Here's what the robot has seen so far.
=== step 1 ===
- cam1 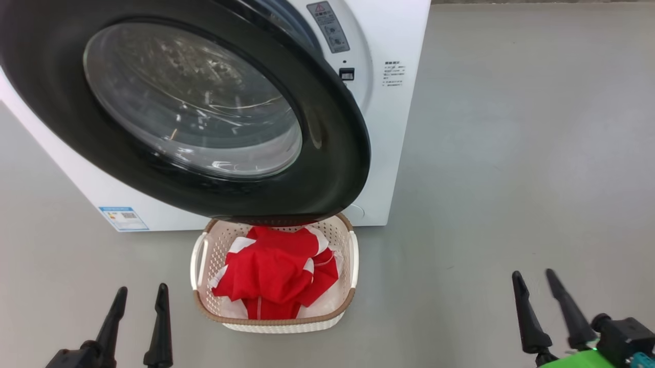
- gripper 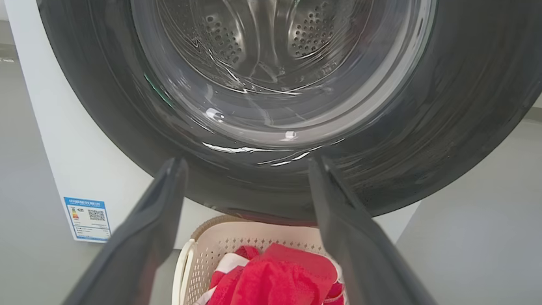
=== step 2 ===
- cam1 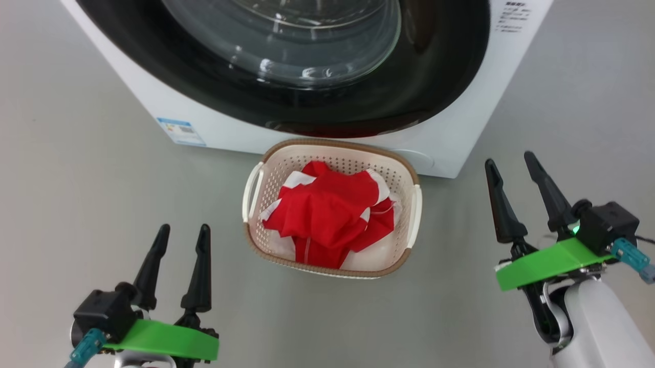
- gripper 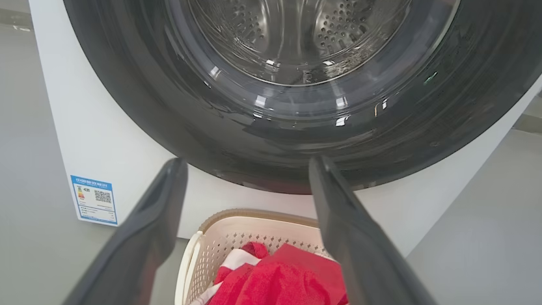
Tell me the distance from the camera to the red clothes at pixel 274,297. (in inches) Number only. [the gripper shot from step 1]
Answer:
16.5
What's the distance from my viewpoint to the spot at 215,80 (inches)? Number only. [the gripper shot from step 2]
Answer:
15.3
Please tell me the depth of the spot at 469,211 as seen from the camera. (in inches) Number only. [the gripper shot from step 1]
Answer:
34.3
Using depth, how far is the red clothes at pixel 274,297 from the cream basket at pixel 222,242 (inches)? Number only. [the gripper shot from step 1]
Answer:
6.2
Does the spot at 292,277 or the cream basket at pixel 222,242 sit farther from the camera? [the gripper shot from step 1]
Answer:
cream basket at pixel 222,242
